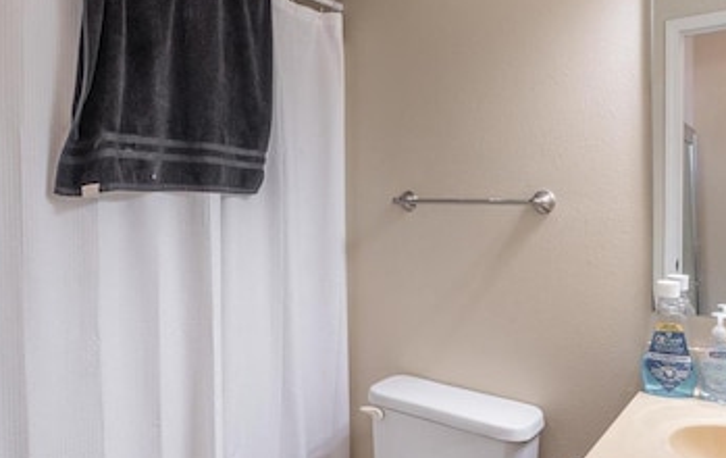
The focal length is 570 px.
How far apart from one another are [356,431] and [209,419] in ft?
2.02

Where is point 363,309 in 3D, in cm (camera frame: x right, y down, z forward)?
(0, 27, 194)

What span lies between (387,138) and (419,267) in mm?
430

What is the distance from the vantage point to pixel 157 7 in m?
1.39

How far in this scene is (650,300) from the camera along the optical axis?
1.35m

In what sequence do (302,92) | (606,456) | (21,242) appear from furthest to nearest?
(302,92), (21,242), (606,456)

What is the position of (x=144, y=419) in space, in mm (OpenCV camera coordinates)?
(-546, 479, 1459)

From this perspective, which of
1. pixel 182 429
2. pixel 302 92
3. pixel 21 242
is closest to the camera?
pixel 21 242

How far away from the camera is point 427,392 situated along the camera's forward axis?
64.4 inches

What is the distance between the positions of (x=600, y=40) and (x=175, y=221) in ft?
3.89

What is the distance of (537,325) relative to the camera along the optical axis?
1.53 meters

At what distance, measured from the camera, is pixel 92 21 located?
4.20 ft

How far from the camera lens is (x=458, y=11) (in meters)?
1.66

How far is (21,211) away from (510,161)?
119 centimetres

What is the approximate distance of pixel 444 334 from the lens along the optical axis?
1721 mm

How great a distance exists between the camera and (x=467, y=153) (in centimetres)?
166

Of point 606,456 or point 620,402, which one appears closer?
point 606,456

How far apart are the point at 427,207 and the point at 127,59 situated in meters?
0.91

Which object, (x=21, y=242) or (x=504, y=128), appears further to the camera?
(x=504, y=128)

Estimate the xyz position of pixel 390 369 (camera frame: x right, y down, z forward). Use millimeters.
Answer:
(93, 459, 1863)

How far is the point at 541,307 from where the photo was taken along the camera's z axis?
152 cm

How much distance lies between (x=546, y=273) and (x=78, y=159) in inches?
46.4

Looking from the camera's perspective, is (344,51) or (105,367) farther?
(344,51)
